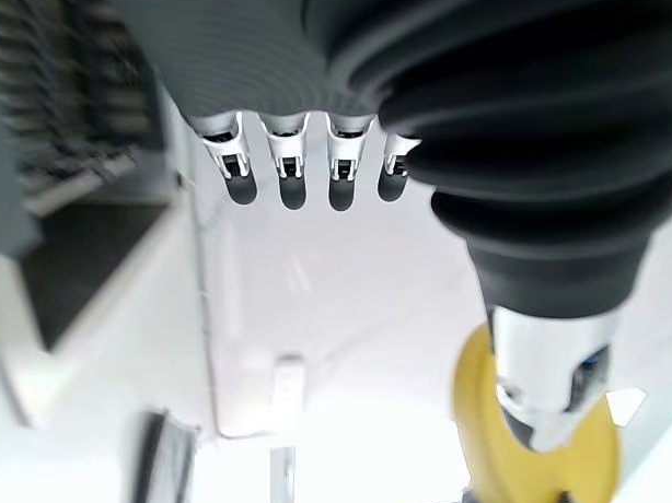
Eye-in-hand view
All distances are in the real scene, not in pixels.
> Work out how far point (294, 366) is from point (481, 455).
Approximately 58.0 centimeters.
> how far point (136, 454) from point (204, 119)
Approximately 31.9 centimeters.
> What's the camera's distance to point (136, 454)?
Approximately 29.1 centimeters.
